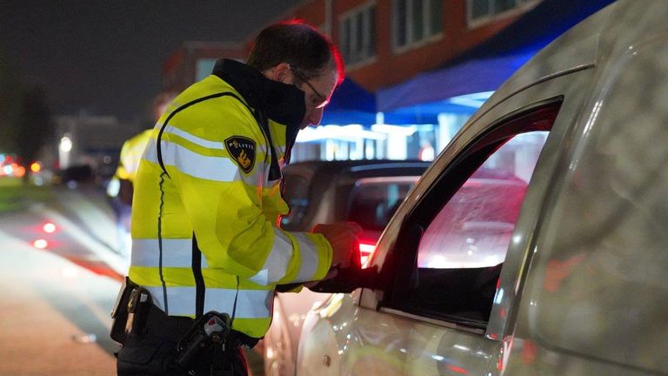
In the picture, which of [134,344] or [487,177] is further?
[487,177]

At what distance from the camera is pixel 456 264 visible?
3.12 m

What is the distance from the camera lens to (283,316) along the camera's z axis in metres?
4.70

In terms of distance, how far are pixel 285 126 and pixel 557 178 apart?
864 mm

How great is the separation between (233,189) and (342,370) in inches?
32.2

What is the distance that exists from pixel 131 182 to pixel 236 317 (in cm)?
573

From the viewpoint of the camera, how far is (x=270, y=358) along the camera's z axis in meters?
4.59

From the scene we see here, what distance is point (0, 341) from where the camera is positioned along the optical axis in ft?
23.4

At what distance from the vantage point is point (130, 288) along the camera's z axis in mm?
2305

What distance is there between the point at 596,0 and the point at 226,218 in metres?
6.68

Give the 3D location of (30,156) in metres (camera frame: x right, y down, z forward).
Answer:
(-27.26, -2.85, 74.56)

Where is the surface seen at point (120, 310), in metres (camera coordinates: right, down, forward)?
(-0.60, 0.34, 2.32)

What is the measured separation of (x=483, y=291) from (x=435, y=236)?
13.6 inches

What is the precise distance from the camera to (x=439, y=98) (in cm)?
1102

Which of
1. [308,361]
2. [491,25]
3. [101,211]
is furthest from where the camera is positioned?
[101,211]

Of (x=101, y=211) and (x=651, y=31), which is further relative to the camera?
(x=101, y=211)

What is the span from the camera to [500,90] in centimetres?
207

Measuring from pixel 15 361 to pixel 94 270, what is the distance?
556cm

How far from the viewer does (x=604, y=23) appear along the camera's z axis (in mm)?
1762

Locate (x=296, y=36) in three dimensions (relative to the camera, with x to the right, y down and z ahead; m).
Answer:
(-0.10, -0.42, 2.27)

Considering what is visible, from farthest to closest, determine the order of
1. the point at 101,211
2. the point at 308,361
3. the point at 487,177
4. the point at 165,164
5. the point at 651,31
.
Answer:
the point at 101,211 > the point at 487,177 > the point at 308,361 > the point at 165,164 > the point at 651,31

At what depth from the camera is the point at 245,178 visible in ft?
6.74
